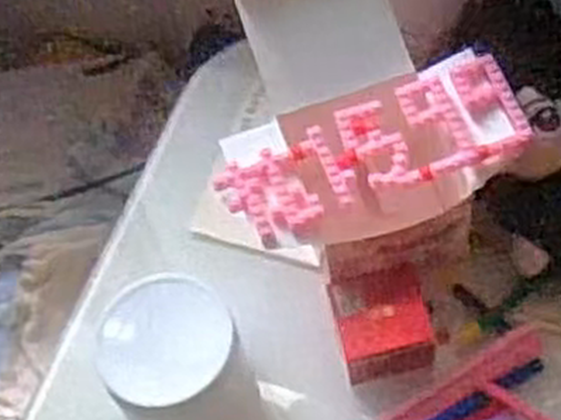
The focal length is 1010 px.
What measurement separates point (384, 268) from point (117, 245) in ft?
0.603

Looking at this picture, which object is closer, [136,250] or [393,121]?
[393,121]

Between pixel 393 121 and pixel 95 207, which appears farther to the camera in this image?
pixel 95 207

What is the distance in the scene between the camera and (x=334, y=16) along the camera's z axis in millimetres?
607

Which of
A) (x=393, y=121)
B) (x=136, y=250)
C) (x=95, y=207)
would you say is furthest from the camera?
(x=95, y=207)

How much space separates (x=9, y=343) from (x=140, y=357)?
0.261 m

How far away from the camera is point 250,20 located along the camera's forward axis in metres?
0.606

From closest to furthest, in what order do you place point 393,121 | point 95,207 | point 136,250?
1. point 393,121
2. point 136,250
3. point 95,207

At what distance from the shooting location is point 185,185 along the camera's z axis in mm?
685

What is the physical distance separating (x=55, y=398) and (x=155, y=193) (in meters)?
0.146

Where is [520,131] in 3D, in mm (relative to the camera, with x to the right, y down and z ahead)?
(136, -44, 561)

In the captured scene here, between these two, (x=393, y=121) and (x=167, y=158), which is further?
(x=167, y=158)

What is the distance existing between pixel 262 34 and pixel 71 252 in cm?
31.1

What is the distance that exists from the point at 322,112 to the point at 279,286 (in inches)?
4.82

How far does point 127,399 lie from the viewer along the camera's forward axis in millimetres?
563

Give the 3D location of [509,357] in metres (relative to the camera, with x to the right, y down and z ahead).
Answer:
(0.137, 0.088, 0.598)

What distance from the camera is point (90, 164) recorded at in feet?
2.875

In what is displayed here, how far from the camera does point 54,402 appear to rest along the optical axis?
628mm

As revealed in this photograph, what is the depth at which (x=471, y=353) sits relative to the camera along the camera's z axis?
60.2cm

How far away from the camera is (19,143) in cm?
97.0

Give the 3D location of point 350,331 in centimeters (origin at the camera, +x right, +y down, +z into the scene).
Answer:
(4.1, 7.2, 59.7)

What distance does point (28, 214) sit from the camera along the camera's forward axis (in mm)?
858

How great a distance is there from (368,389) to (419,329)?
4.9 cm
